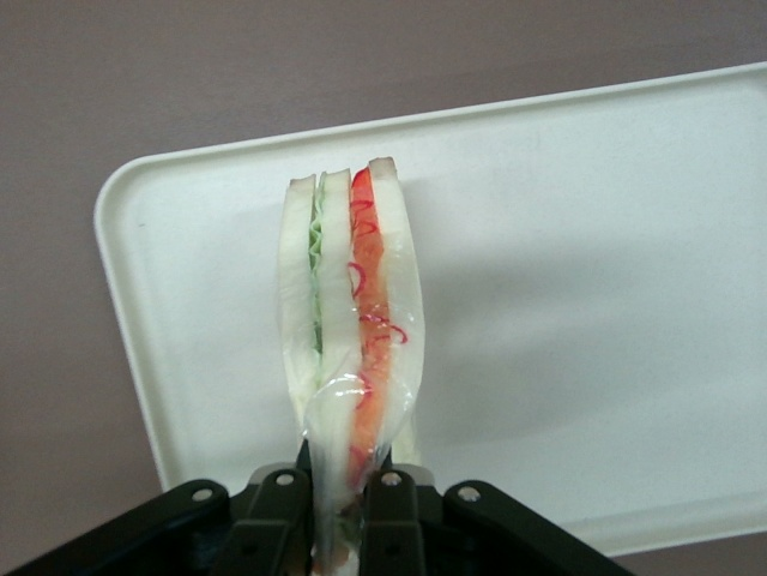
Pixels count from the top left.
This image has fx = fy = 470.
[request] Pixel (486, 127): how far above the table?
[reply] 0.0 cm
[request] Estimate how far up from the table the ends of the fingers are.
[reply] 10.1 cm
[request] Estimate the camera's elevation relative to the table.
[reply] 25.4 cm
